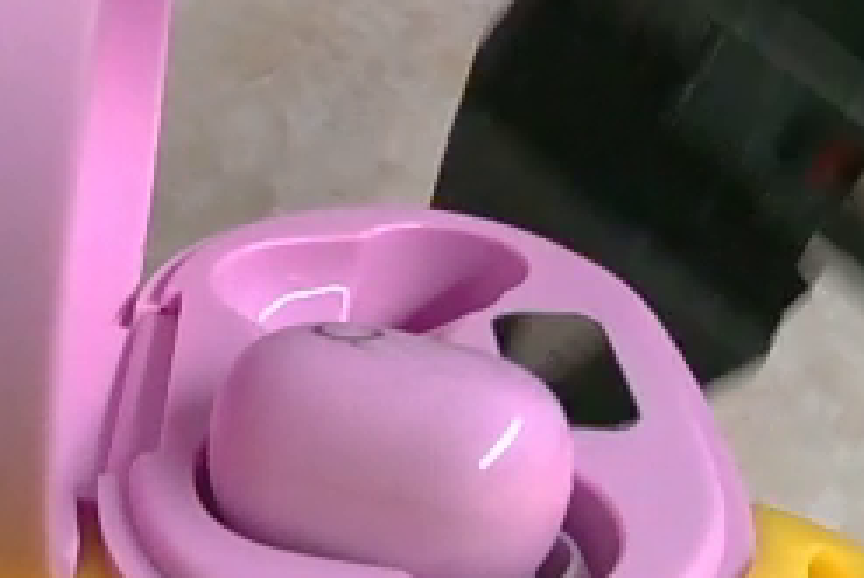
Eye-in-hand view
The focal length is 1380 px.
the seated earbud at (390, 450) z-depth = 0.074 m
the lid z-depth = 0.059 m
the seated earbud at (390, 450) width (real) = 0.013 m
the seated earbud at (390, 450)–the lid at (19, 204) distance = 0.026 m
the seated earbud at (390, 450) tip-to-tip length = 0.021 m
